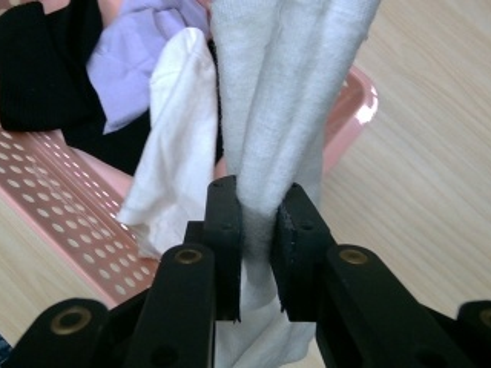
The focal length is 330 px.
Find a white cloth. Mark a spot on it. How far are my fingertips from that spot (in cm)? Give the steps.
Where the fingertips would meet: at (249, 203), depth ≈ 11.2 cm
White cloth: at (163, 203), depth ≈ 26.4 cm
Ahead = object depth - fingertip depth = 26.4 - 11.2 = 15.2 cm
Right of the fingertips ≈ -5.6 cm
Down from the fingertips ≈ 0.9 cm
Straight-line distance = sqrt(ahead^2 + right^2 + down^2) = sqrt(15.2^2 + (-5.6)^2 + 0.9^2) = 16.2 cm
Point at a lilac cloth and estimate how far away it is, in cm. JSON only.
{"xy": [151, 19], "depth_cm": 27.6}
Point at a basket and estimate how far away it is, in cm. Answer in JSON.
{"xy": [57, 186], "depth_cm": 27.2}
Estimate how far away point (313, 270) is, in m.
0.078
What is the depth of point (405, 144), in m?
0.276
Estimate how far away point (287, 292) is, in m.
0.080
